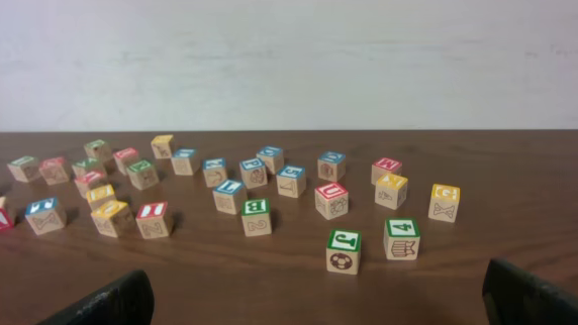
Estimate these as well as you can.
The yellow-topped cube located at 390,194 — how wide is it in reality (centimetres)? 3.9 centimetres
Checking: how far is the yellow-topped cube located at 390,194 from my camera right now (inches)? 15.6 inches
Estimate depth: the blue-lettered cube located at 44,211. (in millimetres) 386 millimetres
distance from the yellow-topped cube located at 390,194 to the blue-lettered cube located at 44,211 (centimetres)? 41.3 centimetres
